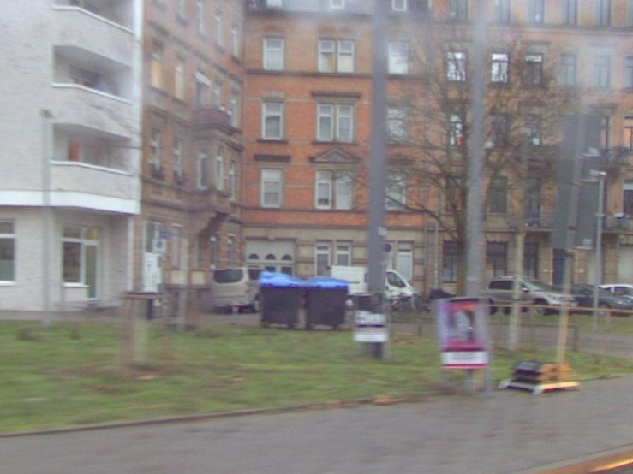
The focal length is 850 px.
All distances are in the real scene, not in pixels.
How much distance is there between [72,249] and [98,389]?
91.3 ft

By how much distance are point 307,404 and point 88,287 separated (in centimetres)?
2743

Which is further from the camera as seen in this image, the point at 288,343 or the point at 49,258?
the point at 49,258

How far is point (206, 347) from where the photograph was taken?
15709 millimetres

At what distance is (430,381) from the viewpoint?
466 inches

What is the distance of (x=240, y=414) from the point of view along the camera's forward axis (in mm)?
8205

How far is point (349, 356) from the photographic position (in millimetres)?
15501

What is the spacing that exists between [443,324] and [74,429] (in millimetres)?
5808

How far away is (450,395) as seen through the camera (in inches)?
425

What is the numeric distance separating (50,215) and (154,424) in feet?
82.2

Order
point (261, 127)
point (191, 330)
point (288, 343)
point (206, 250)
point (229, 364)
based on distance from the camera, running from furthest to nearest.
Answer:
1. point (261, 127)
2. point (206, 250)
3. point (191, 330)
4. point (288, 343)
5. point (229, 364)

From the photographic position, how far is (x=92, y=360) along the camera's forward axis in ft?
42.6

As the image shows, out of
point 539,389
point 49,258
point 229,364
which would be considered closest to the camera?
point 539,389

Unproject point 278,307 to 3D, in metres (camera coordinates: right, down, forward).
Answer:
(-1.08, 1.90, 23.68)

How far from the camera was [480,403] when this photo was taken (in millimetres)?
10262

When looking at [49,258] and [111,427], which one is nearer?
[111,427]

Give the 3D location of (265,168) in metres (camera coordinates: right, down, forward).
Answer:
(-2.89, -3.66, 47.59)

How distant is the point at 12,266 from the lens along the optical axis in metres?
30.8

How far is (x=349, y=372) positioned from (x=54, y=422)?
609 cm

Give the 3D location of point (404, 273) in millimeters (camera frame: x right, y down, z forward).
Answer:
(4355, 1831, 44627)

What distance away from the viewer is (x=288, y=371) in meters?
12.5

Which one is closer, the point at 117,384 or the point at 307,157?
the point at 117,384

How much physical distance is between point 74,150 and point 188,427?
30.5 m
